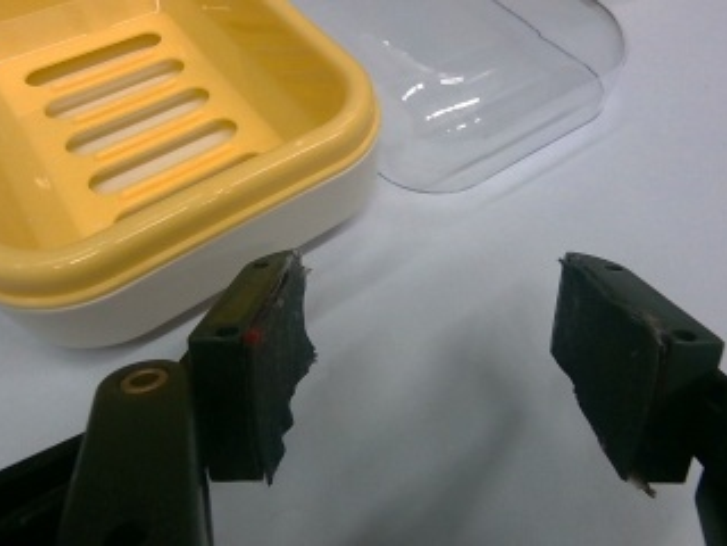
**camera to point (448,499) distance pls
Report lengths in mm. Answer in a sentence.**
It's about 101 mm away.

**Roughly how far is point (425,433) from point (289,205) in the actual scene? Report lengths in mm. Answer in a sentence.**
That's roughly 58 mm.

**How far away from the viewer does point (296,171) sit? Report lengths in mm. Tell me briefly.**
Depth: 105 mm.

**Can you tell how far point (407,108) is from the camera? Report lengths in mm. Tell me briefly.**
163 mm, roughly.

**Based on this photo, what's the distance between point (435,522) and point (448,499)? Report lengths in mm. Tell me briefly.**
Straight line: 5 mm.

